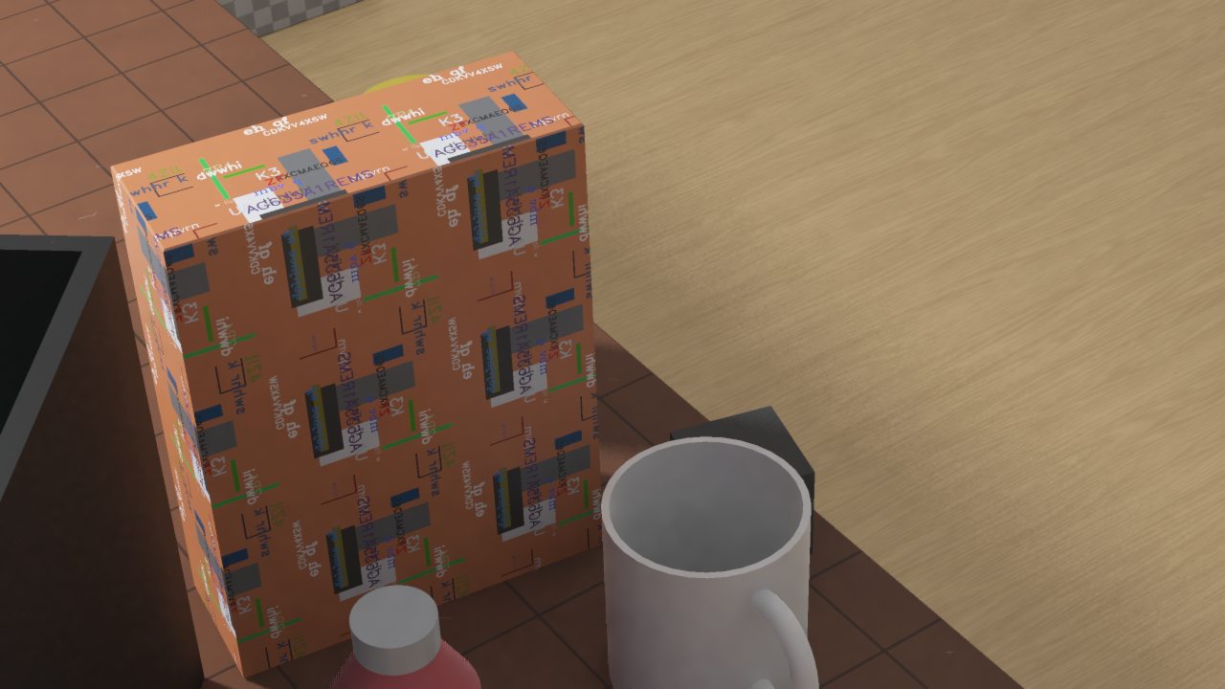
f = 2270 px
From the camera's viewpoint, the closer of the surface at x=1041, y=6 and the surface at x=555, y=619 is the surface at x=555, y=619.
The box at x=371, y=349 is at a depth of 33.8in.
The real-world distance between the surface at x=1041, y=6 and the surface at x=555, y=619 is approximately 80.6in.
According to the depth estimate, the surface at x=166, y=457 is 40.7in from the camera.
